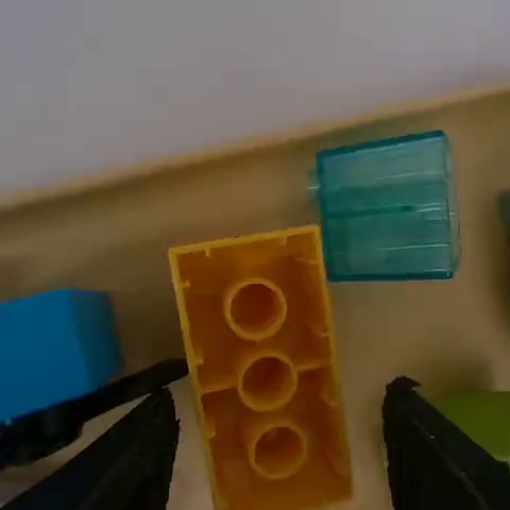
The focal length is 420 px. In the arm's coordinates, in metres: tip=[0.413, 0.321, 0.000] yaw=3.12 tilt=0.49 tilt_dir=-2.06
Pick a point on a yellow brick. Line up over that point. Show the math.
Yellow brick: pixel (268, 367)
Where the gripper would land: (282, 409)
Offset right in the picture ≈ -0.005 m
Offset up in the picture ≈ 0.012 m
Picture right, in the arm's axes = (cos(yaw), sin(yaw)) = (cos(3.12), sin(3.12)) = (-1.000, 0.022)
Picture up, in the arm's axes = (-sin(yaw), cos(yaw)) = (-0.022, -1.000)
Move = offset right × picture right + offset up × picture up = -0.005 × (-1.000, 0.022) + 0.012 × (-0.022, -1.000) = (0.005, -0.012) m
New position = tip + move = (0.413, 0.321) + (0.005, -0.012) = (0.418, 0.309) m
Length of the move = √(0.005² + (-0.012)²) = 0.013 m
Lined up before moving (within 0.02 m)? 0.013 < 0.02, so yes
